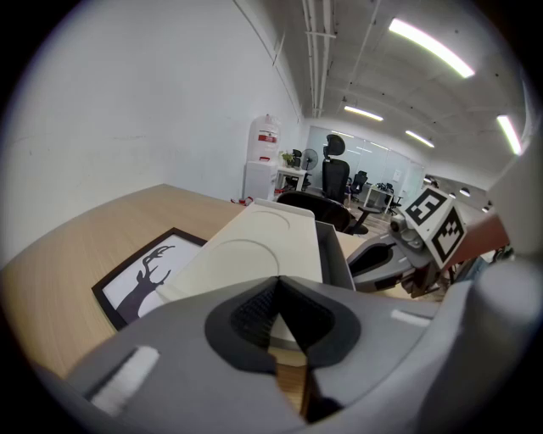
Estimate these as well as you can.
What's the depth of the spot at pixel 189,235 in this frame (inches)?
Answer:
roughly 9.2 in
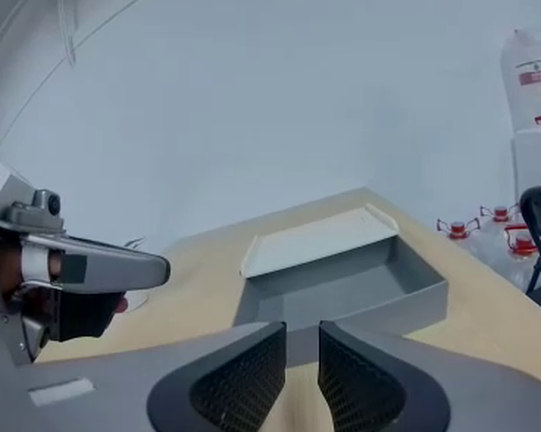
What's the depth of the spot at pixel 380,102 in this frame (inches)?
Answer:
roughly 32.4 in
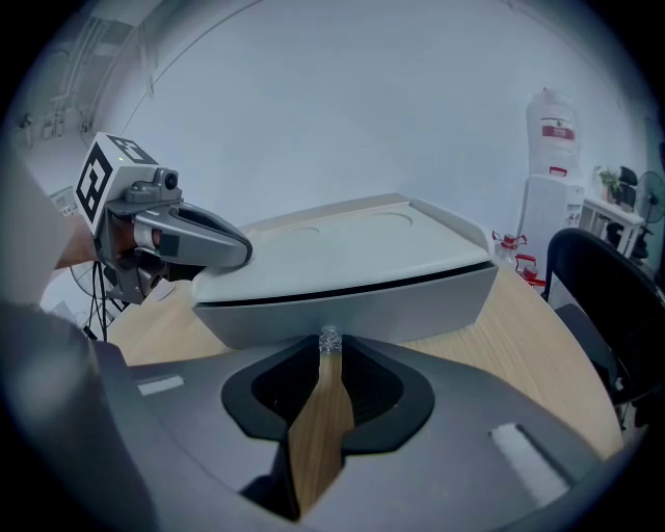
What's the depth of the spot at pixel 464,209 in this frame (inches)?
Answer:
roughly 26.0 in
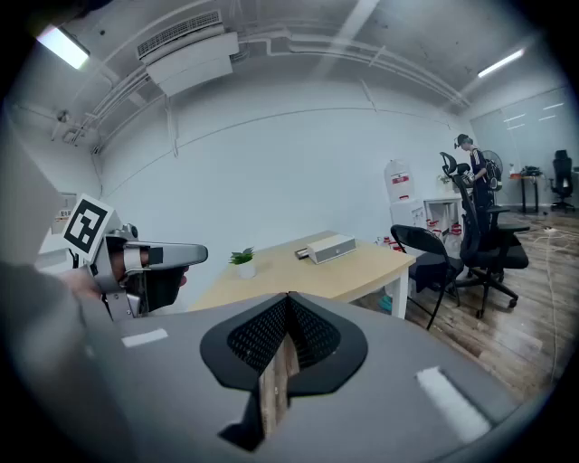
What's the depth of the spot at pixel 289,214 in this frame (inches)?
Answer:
roughly 53.4 in
